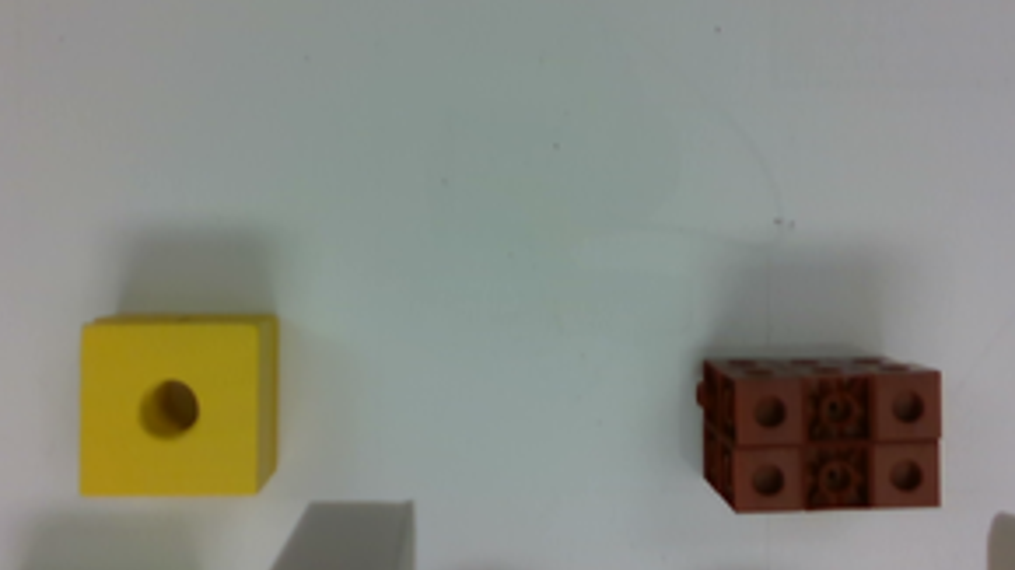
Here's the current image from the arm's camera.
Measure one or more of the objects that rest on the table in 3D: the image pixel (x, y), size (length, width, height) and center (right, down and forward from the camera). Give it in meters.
- red block: [803, 431], [0.060, 0.040, 0.039], [0.088, 0.041, 0.319] m
- yellow block with hole: [169, 407], [0.051, 0.050, 0.030], [-0.094, 0.033, 0.316] m

